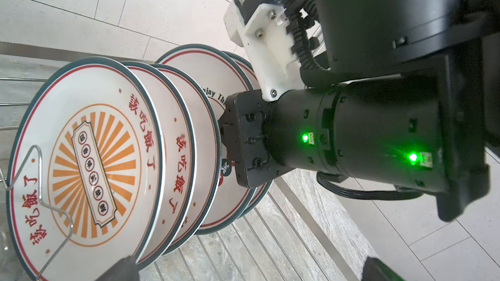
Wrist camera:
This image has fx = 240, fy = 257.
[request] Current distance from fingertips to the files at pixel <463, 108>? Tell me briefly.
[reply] I can't tell, because I don't see any files.
[request] Locate an orange sunburst and estimate the distance from the camera (centimeters).
[reply] <93, 165>, 20.4 cm
